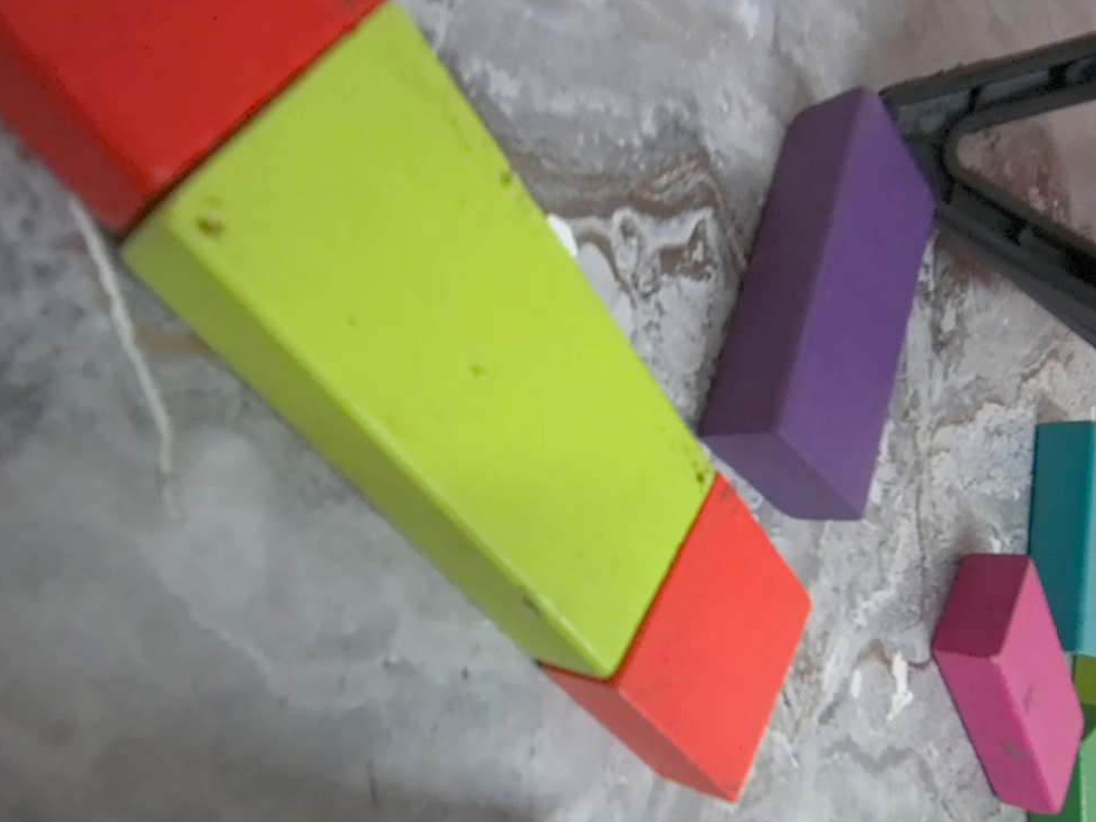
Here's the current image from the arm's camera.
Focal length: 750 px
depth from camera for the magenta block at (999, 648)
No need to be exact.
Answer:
It's about 0.16 m away.
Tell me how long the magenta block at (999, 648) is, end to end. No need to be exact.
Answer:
0.06 m, roughly.
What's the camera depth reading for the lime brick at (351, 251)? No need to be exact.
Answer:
0.06 m or so.
